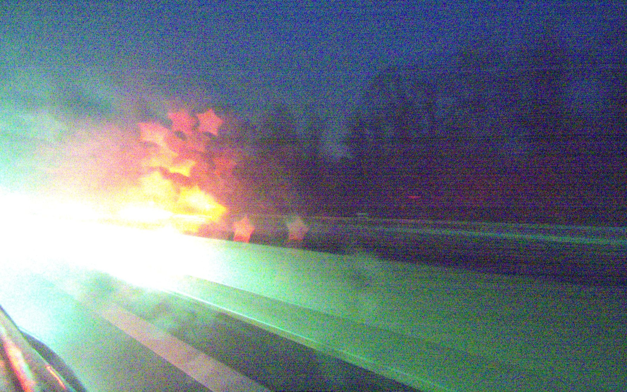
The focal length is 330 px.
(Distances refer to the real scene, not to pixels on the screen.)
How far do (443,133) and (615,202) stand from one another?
1713 centimetres

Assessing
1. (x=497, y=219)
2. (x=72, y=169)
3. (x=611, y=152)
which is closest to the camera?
(x=72, y=169)

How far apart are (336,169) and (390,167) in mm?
8064

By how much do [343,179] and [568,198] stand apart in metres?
24.5

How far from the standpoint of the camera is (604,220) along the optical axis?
91.1 feet

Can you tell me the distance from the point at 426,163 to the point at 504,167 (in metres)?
17.7

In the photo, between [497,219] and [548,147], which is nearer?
[497,219]

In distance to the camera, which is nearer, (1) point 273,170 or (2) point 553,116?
(2) point 553,116

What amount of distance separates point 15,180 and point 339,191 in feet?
148

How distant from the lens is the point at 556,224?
85.4 feet

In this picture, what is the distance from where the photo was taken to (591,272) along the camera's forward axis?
2.85 m

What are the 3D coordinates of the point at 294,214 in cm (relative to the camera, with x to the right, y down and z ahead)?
(-210, 274, 4807)

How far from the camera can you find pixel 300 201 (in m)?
49.6

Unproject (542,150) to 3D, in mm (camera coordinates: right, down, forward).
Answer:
(31157, -5691, 43304)

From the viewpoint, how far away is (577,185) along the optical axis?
106ft

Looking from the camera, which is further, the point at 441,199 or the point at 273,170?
the point at 273,170

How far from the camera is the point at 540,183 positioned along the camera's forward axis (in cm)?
3379

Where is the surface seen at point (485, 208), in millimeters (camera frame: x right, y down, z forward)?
(18276, 1331, 33768)

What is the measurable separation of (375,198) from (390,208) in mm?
3500

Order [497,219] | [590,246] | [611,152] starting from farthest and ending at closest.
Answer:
1. [611,152]
2. [497,219]
3. [590,246]

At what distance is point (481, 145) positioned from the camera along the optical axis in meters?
48.1

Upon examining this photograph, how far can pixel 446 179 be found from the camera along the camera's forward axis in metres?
36.0

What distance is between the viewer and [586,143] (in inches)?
1447
